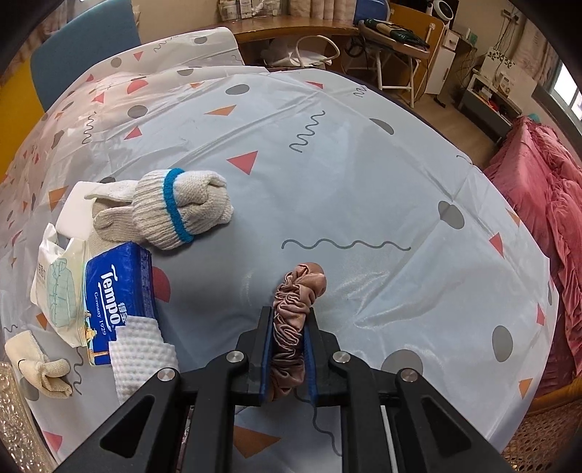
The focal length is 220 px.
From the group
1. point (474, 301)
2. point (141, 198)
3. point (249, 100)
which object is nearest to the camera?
point (141, 198)

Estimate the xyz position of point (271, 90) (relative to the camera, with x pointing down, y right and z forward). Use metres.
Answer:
(-0.201, -0.017, 0.220)

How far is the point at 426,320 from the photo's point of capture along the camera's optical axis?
120 millimetres

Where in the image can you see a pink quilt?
(545, 218)

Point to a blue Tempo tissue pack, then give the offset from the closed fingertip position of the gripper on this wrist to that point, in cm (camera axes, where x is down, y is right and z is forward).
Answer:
(116,298), offset (-1.1, -9.8, -3.0)

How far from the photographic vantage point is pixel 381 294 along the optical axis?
12.7 cm

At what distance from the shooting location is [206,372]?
6.8 centimetres

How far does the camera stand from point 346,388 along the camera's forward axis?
66mm

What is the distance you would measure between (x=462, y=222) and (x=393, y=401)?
6.58 inches

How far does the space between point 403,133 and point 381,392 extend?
241mm

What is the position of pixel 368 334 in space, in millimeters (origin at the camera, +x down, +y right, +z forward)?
(47, 48, 118)

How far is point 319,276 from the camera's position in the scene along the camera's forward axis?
0.115m

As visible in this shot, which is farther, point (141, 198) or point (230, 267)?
point (230, 267)

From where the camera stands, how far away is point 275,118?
0.195m

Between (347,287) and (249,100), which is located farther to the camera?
(249,100)

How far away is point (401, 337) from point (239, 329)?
98mm

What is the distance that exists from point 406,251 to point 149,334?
0.540ft

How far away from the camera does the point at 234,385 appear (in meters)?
0.067

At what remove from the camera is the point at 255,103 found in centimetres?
20.8

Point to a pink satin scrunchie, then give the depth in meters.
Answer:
(298, 291), 0.113 meters

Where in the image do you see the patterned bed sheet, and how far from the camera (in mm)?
(327, 163), 170 mm

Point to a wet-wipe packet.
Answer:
(58, 287)

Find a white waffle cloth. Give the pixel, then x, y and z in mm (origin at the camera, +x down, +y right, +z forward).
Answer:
(139, 353), at (49, -72, 85)
